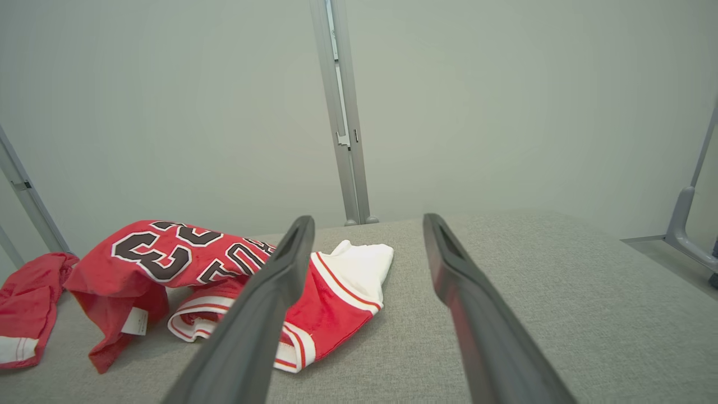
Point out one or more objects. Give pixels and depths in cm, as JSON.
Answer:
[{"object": "jersey", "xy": [169, 252], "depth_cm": 28.2}]

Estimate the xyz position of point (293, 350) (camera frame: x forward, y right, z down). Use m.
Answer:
(0.256, -0.060, 0.140)

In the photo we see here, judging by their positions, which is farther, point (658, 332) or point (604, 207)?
point (604, 207)

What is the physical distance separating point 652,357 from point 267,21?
2.774 ft

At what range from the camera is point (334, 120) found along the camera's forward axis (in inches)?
28.77

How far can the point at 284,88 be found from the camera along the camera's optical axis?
0.700 m

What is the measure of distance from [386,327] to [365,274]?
7.0 centimetres

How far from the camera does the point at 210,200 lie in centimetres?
81.8

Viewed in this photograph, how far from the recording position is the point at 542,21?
0.639 meters

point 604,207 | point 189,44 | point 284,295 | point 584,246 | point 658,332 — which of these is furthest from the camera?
point 604,207

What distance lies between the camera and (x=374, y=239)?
459mm

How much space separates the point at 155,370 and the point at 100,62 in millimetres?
815

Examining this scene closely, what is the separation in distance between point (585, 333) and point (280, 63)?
0.753m

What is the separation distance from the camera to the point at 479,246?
400 mm

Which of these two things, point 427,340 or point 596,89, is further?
point 596,89

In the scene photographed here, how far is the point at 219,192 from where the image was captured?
31.80 inches

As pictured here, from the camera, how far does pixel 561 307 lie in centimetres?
28.2

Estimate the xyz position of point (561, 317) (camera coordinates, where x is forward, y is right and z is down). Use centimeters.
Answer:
(27.0, 20.5, 11.7)
